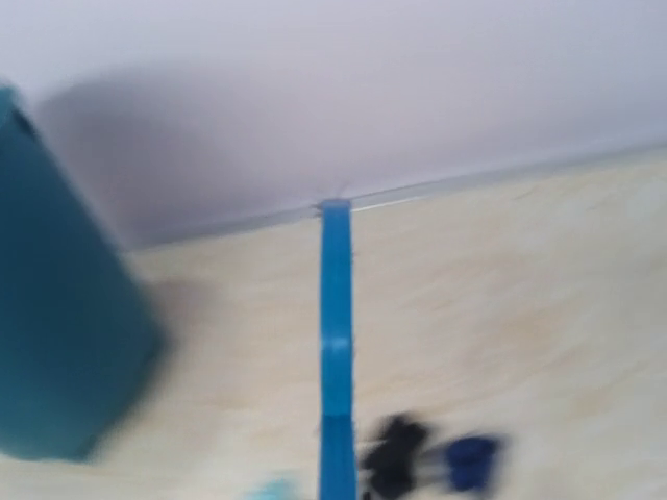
Tell me which of the spot at pixel (91, 81) and the spot at pixel (264, 483) is more distant from the lens.

The spot at pixel (91, 81).

Relative to the spot at pixel (484, 405), how far back does the spot at pixel (615, 126) sit (inches)? No need to be exact.

Approx. 5 inches.

hey which is further back, the spot at pixel (548, 350) or the spot at pixel (225, 320)

The spot at pixel (225, 320).

Estimate how far from the lens the spot at pixel (419, 267) is. Use inches. No need to be exact.

Approx. 18 inches.

